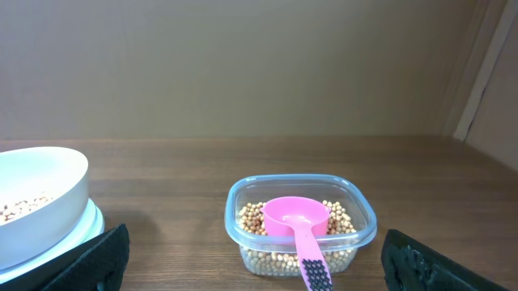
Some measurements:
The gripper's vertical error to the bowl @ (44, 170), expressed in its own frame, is 0.103 m down.
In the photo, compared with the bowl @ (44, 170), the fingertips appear lower.
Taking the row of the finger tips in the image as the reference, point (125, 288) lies below it.
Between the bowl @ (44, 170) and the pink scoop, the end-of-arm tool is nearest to the pink scoop.
